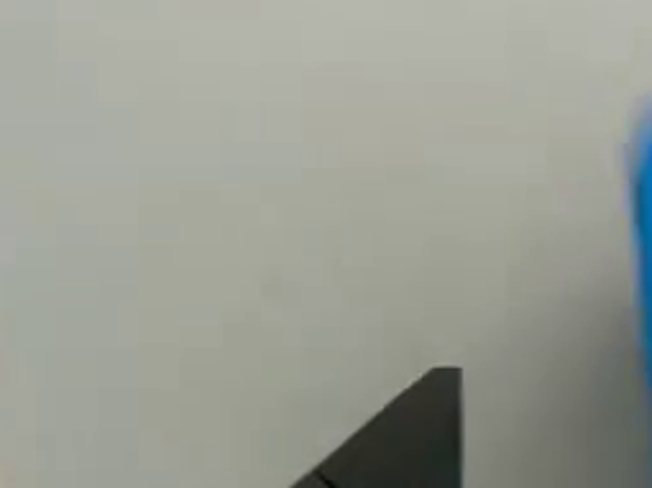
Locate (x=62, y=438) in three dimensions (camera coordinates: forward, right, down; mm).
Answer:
(242, -69, 53)

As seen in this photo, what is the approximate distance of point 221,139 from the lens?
0.241 meters

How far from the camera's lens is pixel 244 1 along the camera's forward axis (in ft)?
0.804

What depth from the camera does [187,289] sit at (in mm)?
238

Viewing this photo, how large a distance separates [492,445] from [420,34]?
112 millimetres

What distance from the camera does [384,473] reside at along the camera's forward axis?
0.074 metres

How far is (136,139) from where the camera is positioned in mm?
248

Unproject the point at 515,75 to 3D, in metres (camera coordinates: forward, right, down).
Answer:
(0.221, 0.051, -0.046)

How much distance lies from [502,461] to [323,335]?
57mm

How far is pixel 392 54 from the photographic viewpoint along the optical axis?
231 millimetres

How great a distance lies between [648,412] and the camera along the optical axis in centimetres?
19.9

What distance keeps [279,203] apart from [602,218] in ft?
0.285

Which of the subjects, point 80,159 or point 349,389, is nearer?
point 349,389

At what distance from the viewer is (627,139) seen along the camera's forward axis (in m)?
0.210

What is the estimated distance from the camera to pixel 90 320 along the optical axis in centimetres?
24.4

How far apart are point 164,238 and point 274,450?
65mm

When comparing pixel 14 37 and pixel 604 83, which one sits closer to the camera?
pixel 604 83

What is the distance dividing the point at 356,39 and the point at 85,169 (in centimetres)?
8.4

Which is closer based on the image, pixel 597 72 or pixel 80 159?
pixel 597 72

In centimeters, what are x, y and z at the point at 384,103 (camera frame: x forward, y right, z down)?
(23.0, 1.7, -3.8)
